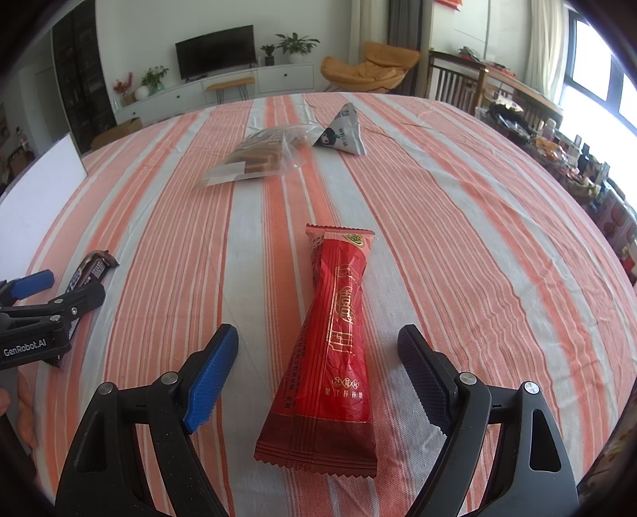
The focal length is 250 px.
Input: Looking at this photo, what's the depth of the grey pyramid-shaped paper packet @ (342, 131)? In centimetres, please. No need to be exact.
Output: 23 cm.
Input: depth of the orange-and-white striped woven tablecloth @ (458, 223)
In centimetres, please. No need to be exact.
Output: 17 cm.
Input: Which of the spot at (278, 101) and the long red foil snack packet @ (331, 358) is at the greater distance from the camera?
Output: The spot at (278, 101).
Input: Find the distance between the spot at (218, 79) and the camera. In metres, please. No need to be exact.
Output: 1.84 m.
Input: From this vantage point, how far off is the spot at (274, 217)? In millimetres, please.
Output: 175 mm.
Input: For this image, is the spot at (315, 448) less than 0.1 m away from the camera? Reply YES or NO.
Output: YES.
